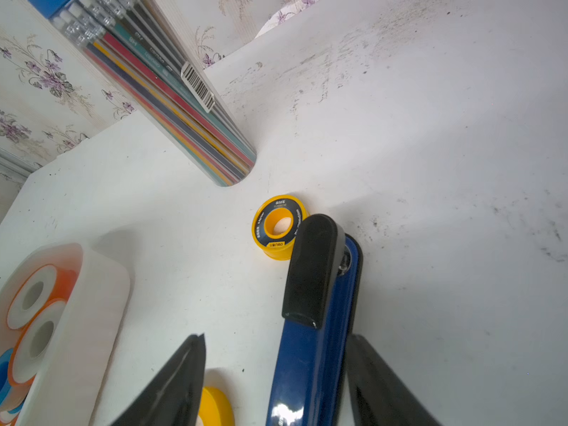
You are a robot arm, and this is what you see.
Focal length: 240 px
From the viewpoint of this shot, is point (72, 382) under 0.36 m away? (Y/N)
Y
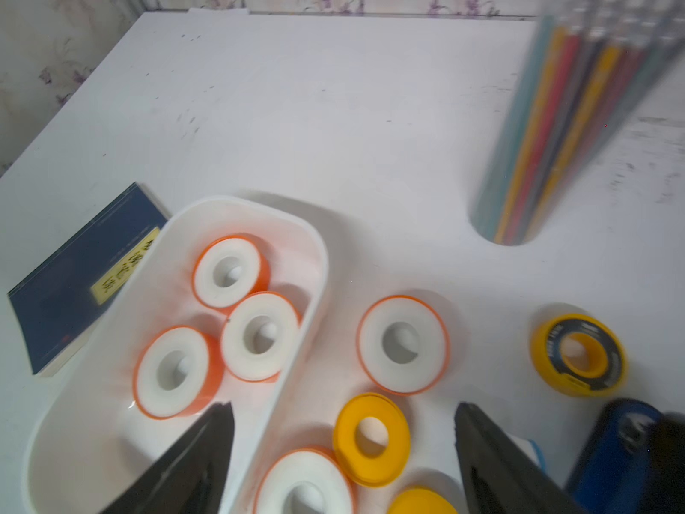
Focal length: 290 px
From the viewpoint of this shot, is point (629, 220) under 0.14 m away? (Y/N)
N
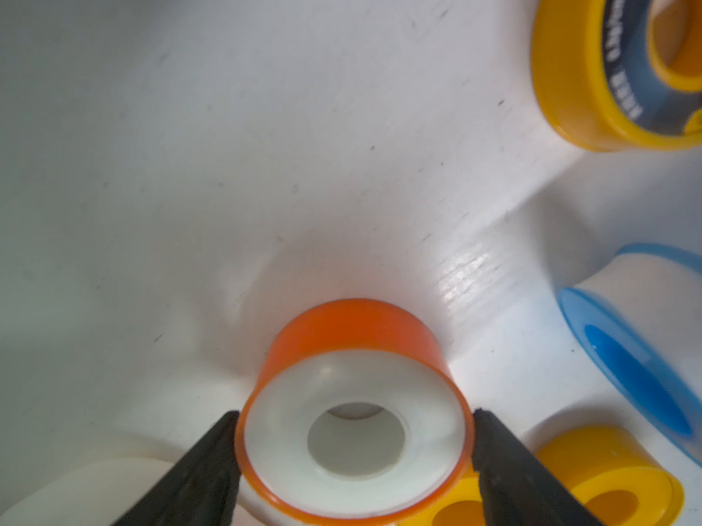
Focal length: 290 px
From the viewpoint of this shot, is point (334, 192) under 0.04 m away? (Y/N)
N
